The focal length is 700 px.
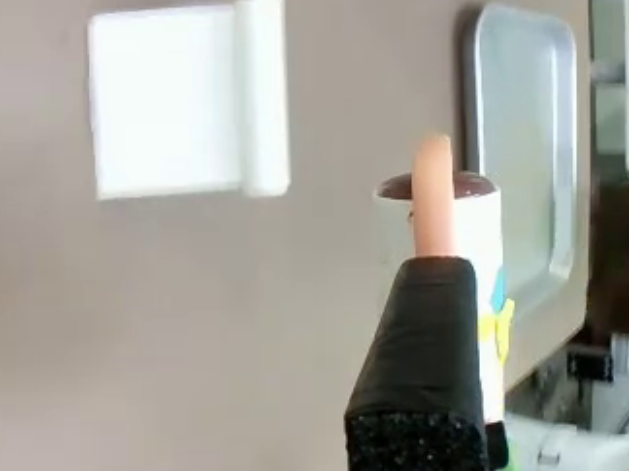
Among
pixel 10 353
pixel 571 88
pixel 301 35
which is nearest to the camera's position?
pixel 10 353

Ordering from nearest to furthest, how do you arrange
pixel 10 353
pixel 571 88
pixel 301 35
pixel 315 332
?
pixel 10 353 → pixel 301 35 → pixel 315 332 → pixel 571 88

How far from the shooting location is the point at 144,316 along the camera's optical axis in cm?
44.1

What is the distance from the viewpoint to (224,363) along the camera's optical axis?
49.7cm

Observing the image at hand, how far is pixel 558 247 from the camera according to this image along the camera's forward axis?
3.180 feet

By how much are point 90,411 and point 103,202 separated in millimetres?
128

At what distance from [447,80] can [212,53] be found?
14.59 inches

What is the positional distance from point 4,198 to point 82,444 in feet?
0.515

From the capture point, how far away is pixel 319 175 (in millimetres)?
562

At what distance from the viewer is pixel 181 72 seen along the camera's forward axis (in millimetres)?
394

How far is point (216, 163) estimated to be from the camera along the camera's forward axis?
0.404 meters

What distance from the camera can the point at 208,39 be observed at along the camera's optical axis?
391 millimetres

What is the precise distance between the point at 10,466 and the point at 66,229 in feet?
0.464

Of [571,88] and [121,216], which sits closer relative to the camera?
[121,216]

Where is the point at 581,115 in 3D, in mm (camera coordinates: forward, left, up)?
(995, -397, 183)

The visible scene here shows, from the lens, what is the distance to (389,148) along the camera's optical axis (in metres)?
0.633

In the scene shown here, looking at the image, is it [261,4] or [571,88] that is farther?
[571,88]

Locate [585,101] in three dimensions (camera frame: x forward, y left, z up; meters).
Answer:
(1.011, -0.411, 0.208)

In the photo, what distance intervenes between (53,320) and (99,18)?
6.97 inches

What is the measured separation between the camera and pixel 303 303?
0.560 meters

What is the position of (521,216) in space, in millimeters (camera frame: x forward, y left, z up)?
(870, -262, 26)

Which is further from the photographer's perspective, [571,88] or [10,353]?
[571,88]

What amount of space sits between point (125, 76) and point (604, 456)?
87.3 centimetres
